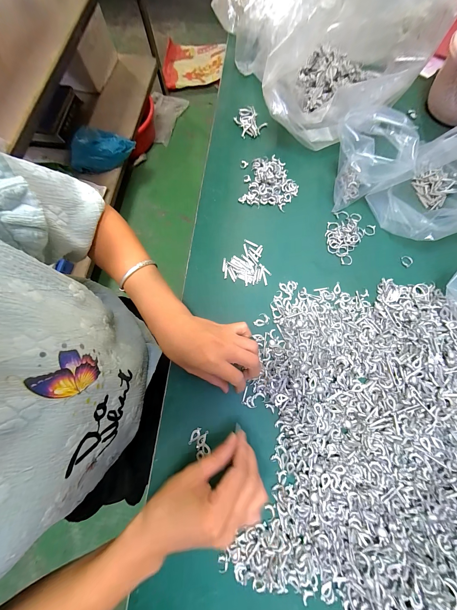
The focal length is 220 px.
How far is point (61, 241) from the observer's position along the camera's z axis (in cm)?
23.3

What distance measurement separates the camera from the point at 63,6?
783 millimetres

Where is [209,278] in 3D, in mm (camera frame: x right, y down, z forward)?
(-28, -40, 332)

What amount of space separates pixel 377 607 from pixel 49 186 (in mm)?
549

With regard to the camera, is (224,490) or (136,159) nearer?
(224,490)

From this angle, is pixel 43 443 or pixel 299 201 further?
pixel 299 201

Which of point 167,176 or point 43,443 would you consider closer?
point 43,443

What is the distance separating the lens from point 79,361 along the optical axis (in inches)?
7.21

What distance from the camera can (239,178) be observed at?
38.1 cm

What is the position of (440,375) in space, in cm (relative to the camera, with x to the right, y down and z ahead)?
(26.2, 8.7, 27.0)

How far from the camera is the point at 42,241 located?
20.2 centimetres

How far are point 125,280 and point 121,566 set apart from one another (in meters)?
0.277

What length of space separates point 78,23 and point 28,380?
1.245 m

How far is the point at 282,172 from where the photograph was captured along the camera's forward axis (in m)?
0.375

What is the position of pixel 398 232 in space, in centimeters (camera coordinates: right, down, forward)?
(26.1, -11.2, 33.7)

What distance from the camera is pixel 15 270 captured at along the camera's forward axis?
6.86 inches

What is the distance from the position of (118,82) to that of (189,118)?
0.387 m

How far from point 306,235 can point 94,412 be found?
357mm

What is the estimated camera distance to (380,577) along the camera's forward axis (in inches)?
8.92

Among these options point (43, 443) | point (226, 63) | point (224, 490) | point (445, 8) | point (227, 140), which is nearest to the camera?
point (43, 443)

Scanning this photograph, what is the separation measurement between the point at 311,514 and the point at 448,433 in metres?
0.184

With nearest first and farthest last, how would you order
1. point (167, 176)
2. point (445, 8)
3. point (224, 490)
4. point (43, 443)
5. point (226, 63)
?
point (43, 443), point (224, 490), point (445, 8), point (226, 63), point (167, 176)

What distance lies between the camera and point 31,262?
18.5 cm
